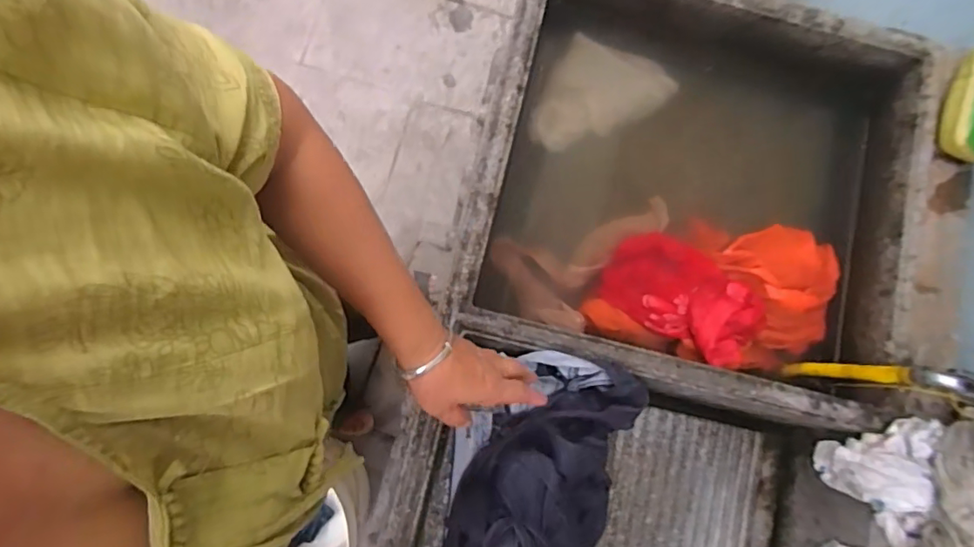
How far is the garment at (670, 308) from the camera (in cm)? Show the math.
Edge pixels: (612, 252), (755, 338)
True size ≈ 21.0 cm
Size in the image = √((755 - 612)² + (338 - 252)²) = 167 px
Focal length ≈ 550 px
Distance = focal length × true size / size in the image = 550 × 21.0 / 167 = 69.2 cm
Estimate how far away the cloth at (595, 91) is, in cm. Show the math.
Edge pixels: (555, 62), (661, 107)
True size ≈ 15.8 cm
Size in the image = √((661 - 555)² + (107 - 62)²) = 115 px
Distance = focal length × true size / size in the image = 550 × 15.8 / 115 = 75.6 cm
